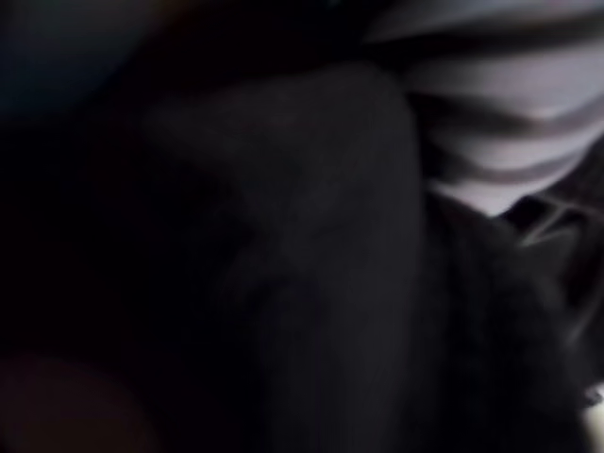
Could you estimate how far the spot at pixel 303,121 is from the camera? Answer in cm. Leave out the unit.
6.5
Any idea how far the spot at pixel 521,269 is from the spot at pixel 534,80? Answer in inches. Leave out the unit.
1.9
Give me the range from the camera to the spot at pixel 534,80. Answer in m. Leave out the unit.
0.072
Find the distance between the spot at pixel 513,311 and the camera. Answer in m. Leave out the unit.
0.062
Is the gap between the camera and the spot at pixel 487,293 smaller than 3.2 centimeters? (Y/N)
N
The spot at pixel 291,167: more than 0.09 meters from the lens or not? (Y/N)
N
